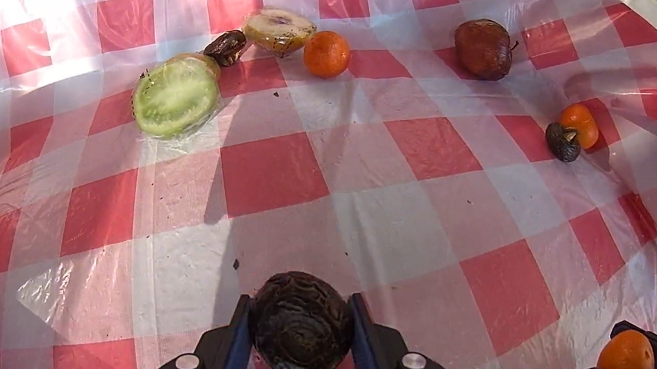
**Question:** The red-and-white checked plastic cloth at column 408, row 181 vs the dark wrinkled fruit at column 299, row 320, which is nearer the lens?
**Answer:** The dark wrinkled fruit

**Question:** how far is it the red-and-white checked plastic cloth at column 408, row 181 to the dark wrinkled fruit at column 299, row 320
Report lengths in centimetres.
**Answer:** Around 11.8 centimetres

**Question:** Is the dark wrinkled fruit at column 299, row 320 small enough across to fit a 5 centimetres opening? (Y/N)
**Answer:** Y

